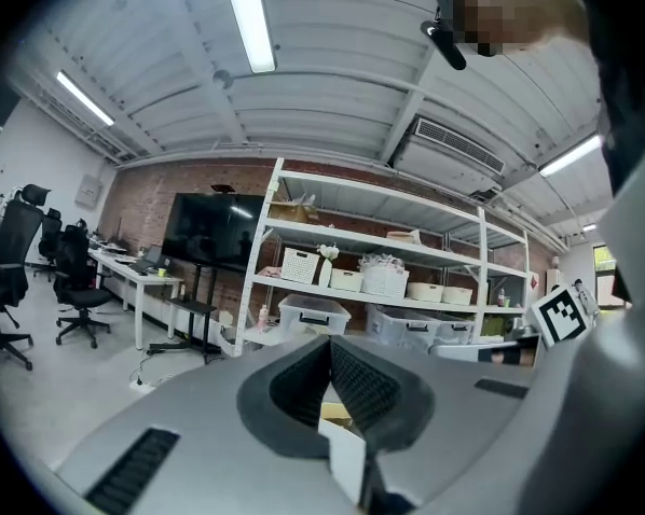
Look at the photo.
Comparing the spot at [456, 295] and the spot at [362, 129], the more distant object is the spot at [362, 129].
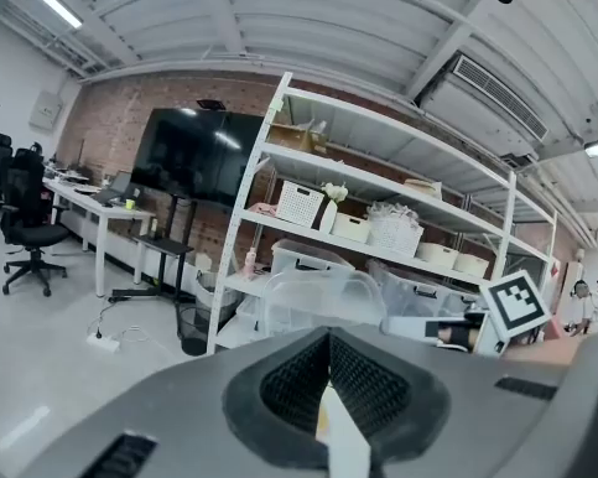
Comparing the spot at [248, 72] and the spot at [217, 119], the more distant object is the spot at [248, 72].
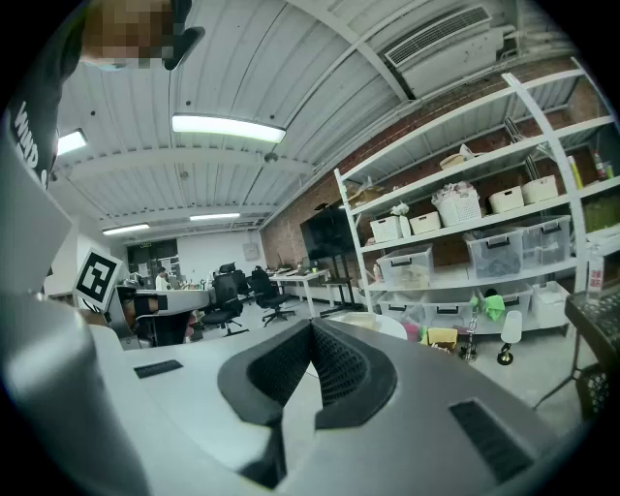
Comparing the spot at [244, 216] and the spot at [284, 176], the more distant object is the spot at [244, 216].
